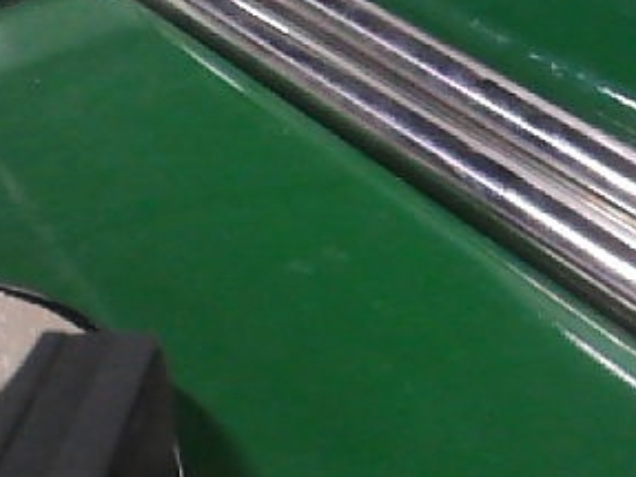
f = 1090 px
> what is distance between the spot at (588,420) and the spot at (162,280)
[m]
0.171 metres
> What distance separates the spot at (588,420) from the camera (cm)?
36.9 centimetres
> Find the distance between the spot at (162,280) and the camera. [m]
0.438 metres
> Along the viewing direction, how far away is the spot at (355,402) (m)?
0.387 metres
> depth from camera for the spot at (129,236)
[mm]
455 millimetres
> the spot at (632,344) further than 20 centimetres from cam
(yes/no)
yes
